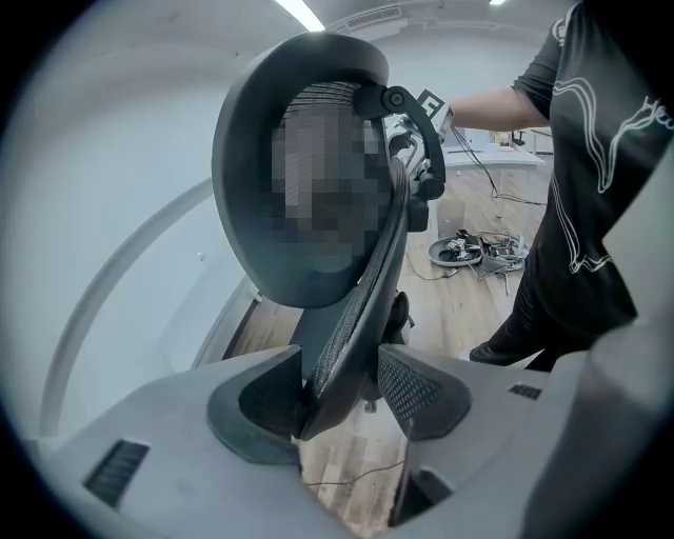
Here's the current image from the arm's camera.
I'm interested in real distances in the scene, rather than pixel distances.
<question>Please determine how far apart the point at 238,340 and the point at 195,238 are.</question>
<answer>about 3.8 feet</answer>
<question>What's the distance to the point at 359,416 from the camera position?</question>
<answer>about 2.3 feet</answer>
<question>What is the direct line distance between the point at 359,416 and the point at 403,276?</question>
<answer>about 3.4 feet</answer>
